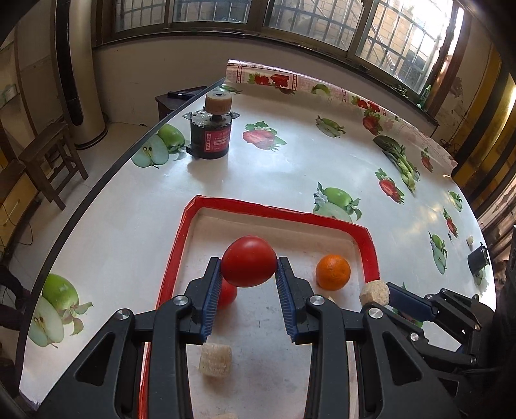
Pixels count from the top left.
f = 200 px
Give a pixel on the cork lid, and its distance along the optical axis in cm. (219, 103), 21cm
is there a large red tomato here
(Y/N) Y
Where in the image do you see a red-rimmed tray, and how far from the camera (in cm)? (274, 211), 20cm
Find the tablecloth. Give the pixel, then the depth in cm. (290, 168), 29cm
